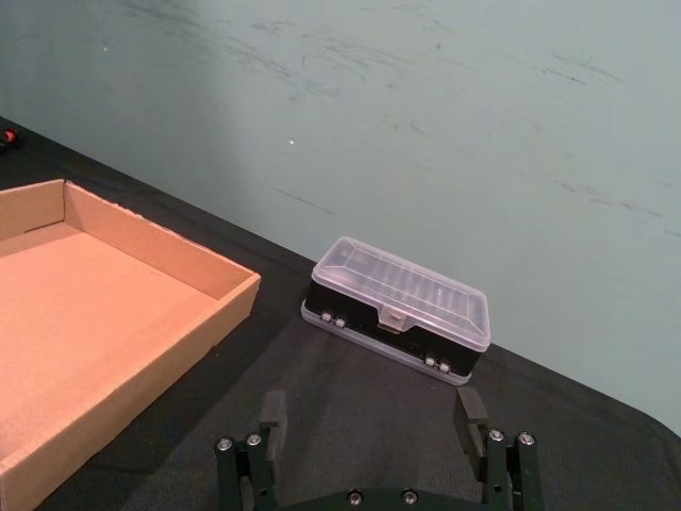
Question: Let me know the length of the box at <391, 306>. No need to be exact.
Answer: About 15 centimetres, I think.

Question: What depth would a depth sensor at the camera report for the box at <391, 306>? No need to be exact.
Answer: About 34 centimetres.

